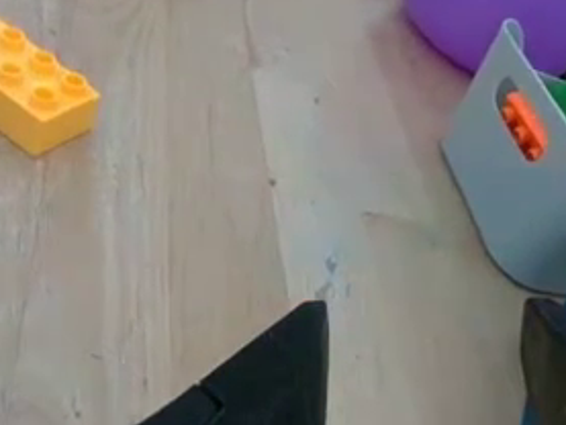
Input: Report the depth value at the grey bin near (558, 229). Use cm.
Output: 29.9 centimetres
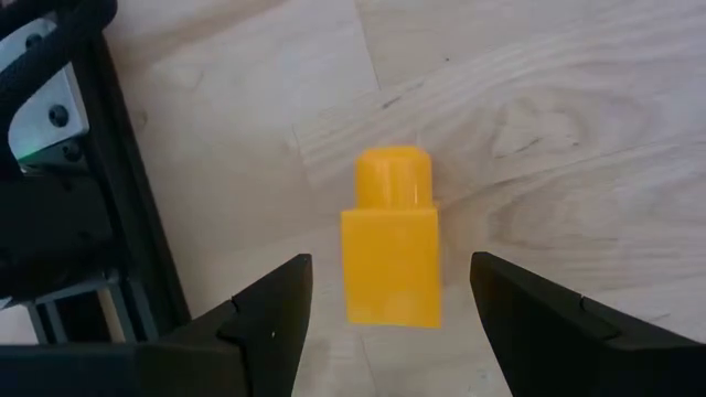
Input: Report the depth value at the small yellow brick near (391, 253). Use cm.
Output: 12.0 centimetres
